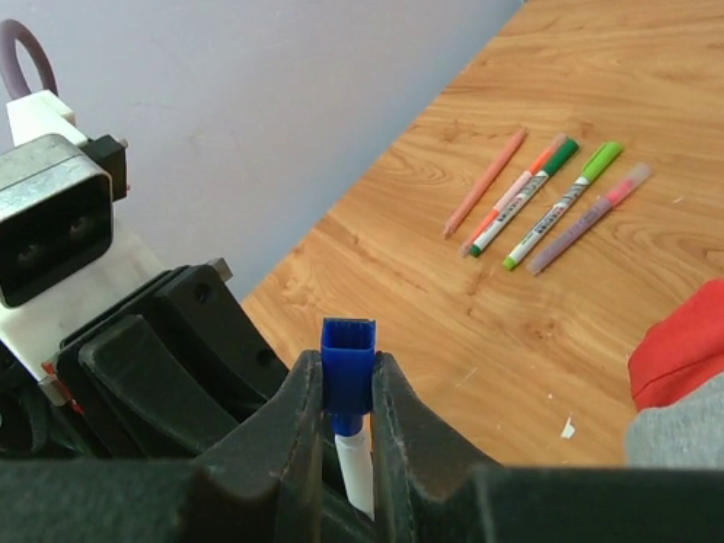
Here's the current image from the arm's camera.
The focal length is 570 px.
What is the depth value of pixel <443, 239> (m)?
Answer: 0.559 meters
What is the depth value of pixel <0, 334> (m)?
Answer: 0.177 meters
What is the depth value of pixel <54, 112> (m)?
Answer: 0.192 meters
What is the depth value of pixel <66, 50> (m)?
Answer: 0.629 meters
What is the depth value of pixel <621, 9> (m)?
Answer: 0.629 meters
